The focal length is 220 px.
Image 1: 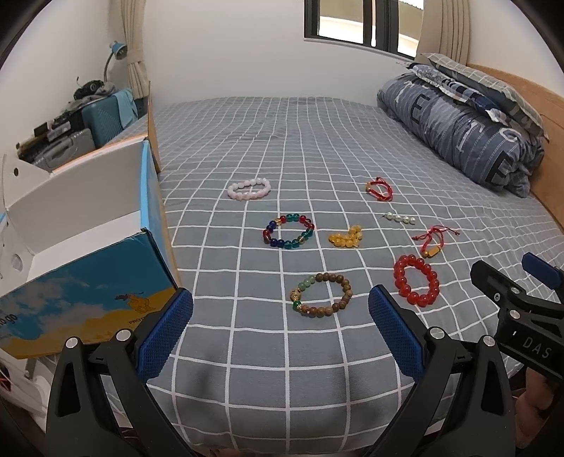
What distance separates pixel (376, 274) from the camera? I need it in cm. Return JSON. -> {"answer_cm": 23.5}
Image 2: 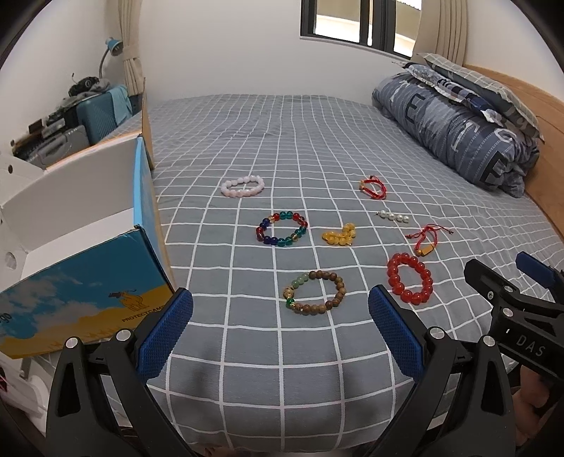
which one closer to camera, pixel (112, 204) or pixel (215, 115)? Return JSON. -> {"answer": "pixel (112, 204)"}
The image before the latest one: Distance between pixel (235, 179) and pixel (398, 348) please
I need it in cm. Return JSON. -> {"answer_cm": 39.5}
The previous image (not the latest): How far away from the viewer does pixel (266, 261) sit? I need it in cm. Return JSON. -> {"answer_cm": 25.2}
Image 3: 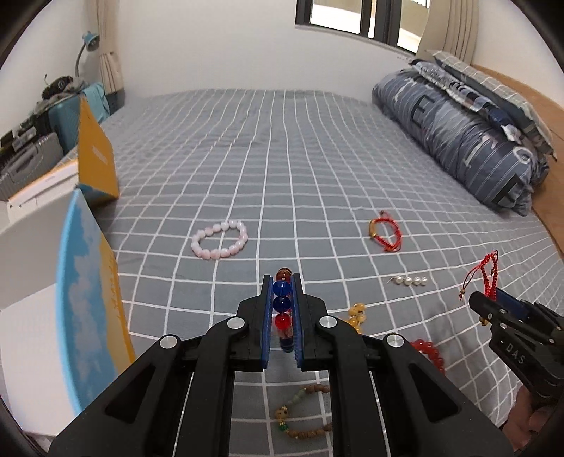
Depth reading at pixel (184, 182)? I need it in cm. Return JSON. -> {"answer_cm": 38.9}
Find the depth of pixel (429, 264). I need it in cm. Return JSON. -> {"answer_cm": 27.2}
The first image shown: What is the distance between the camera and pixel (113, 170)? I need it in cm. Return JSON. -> {"answer_cm": 25.4}
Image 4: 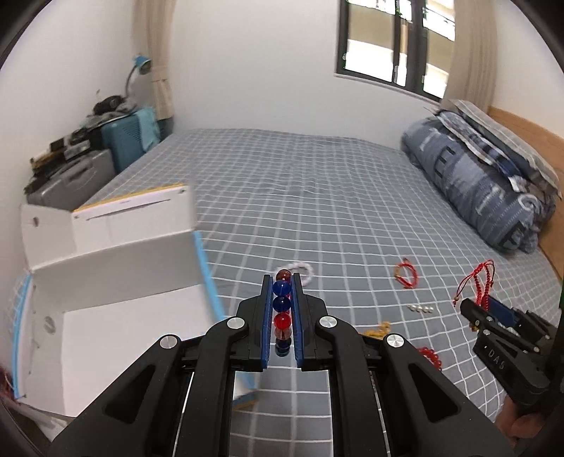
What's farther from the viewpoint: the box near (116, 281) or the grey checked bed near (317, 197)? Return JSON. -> {"answer": "grey checked bed"}
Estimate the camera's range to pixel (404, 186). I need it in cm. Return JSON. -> {"answer_cm": 83.3}
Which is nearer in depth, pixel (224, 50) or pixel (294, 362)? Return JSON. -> {"answer": "pixel (294, 362)"}
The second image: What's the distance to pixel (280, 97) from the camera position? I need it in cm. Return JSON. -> {"answer_cm": 102.6}
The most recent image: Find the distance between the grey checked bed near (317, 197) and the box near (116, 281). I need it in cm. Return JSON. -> {"answer_cm": 59.8}
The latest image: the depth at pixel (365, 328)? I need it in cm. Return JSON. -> {"answer_cm": 31.0}
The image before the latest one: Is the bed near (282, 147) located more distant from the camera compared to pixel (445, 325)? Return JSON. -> {"answer": true}
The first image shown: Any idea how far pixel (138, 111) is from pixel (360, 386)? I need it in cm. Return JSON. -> {"answer_cm": 152.8}
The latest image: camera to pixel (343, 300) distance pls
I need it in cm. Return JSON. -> {"answer_cm": 35.5}
